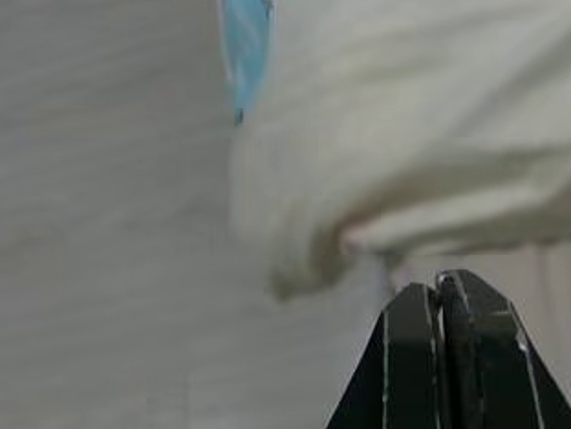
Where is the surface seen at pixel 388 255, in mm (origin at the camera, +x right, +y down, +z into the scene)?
(50, 20, 349)

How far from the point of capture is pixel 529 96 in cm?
28.3

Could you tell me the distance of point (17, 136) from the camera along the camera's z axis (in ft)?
3.246

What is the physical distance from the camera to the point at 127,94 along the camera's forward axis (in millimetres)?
949

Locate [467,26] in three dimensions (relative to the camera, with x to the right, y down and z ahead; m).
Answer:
(0.076, -0.077, 0.301)

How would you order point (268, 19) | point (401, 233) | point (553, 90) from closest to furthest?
point (553, 90)
point (401, 233)
point (268, 19)

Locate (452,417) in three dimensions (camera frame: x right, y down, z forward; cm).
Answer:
(1.7, 2.1, 7.4)

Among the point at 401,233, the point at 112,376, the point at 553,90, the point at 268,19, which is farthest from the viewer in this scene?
the point at 112,376

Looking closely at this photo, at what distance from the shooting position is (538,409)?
0.070m

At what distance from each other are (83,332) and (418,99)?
26.81 inches

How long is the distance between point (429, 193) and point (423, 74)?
5.0 cm

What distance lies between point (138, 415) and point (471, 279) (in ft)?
2.687

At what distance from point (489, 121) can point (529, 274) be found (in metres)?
0.075

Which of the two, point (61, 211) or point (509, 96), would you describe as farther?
point (61, 211)

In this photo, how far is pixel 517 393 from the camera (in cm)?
7.2

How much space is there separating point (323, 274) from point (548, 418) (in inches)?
12.58

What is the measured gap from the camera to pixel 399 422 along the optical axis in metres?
0.073

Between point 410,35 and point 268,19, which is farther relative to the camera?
point 268,19

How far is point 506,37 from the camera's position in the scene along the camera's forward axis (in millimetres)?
291

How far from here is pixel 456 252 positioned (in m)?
0.332

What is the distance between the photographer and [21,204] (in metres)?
0.962

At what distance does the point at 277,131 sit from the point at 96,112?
63.1 centimetres

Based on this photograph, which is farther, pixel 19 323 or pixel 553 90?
pixel 19 323
